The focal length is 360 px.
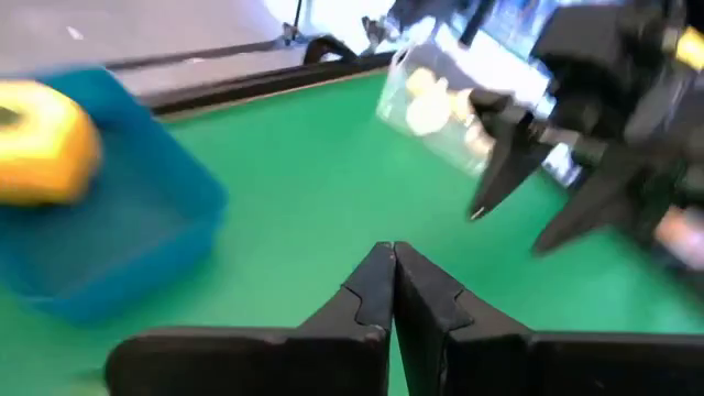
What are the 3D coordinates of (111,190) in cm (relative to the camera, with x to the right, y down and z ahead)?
(-21.1, -0.9, 30.5)

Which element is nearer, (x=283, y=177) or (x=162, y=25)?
(x=283, y=177)

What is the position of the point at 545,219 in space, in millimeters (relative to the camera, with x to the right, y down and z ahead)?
(265, 25, 492)

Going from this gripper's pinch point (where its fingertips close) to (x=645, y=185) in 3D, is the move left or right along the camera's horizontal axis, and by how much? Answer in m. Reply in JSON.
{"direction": "right", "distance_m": 0.155}

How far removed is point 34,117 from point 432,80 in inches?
18.05

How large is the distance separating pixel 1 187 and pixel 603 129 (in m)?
0.396

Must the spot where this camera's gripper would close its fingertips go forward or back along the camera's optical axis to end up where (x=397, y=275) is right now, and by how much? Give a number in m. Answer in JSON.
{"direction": "back", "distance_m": 0.021}

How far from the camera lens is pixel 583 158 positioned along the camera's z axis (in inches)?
9.52

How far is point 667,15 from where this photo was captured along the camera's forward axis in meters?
0.202

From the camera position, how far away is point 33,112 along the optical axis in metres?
0.238

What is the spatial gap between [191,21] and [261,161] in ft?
6.467

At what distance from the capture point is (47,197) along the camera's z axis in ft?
0.856

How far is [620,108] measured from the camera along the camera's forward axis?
21.6cm

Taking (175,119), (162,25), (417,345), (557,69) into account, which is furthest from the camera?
(162,25)

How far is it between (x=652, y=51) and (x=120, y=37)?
204.7cm

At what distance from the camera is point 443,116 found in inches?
18.81

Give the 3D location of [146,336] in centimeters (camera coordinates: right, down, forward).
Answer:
(-2.1, 1.4, 3.6)

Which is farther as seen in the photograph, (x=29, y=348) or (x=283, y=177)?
(x=283, y=177)

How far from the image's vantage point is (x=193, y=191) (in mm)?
298

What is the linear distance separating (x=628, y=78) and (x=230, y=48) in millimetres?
2017

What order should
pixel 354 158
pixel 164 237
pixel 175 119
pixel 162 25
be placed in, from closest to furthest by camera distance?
pixel 164 237, pixel 175 119, pixel 354 158, pixel 162 25

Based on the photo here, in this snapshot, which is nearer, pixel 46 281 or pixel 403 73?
pixel 46 281

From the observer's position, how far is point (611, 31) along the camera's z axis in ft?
0.650

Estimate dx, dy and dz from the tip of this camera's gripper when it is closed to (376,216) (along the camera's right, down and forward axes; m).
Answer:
(0.014, -0.003, 0.283)

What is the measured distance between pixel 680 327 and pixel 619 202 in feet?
1.259

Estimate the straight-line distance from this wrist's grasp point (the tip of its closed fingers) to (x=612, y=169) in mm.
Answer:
179

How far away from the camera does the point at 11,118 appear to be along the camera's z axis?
0.753 feet
